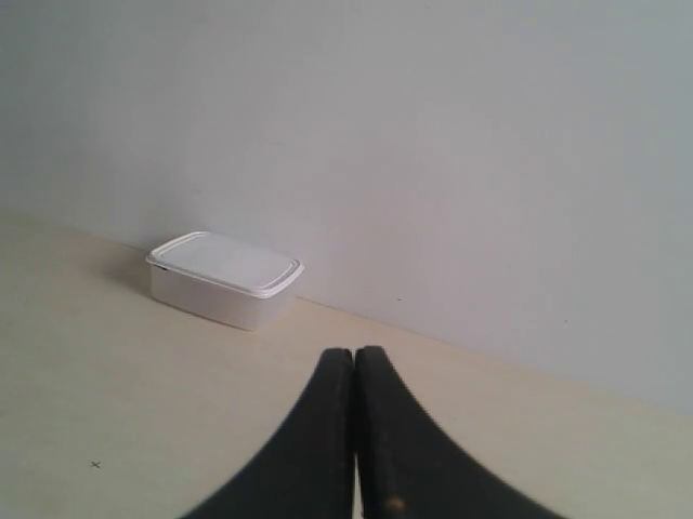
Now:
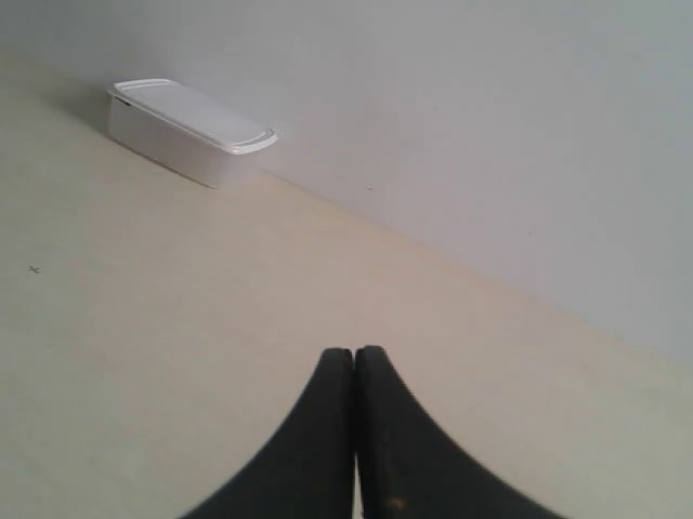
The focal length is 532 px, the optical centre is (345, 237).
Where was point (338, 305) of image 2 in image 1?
hidden
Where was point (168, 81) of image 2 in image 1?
[199, 233]
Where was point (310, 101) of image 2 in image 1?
[327, 229]
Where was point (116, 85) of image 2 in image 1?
[153, 252]
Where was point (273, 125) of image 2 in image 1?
[298, 256]
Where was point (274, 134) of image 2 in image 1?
[300, 264]
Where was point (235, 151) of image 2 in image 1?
[265, 295]
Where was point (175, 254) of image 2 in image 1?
[220, 416]
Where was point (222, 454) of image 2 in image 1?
out of view
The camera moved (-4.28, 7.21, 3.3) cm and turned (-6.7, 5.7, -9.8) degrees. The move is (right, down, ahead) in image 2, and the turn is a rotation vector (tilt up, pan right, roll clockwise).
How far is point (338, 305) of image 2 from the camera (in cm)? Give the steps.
Match in image 1: hidden, so can't triangulate
Depth ≈ 52.8 cm
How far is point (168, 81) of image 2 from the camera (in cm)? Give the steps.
Match in image 1: (199, 233)
Lens distortion: small
Corrected for the turn = (199, 233) rotated by (6.7, -5.7, 9.8) degrees = (147, 139)
Shift in y = 139 − 81 = 58 px
Pixels from centre = 139 − 237 = -98 px
Depth = (focal length × move down − pixels from centre × move ahead) ÷ shift = (532 × 7.21 − (-98) × 3.3) ÷ 58 = (3835.72 − (-323.4)) ÷ 58 = 4159.12 ÷ 58 = 71.7 cm
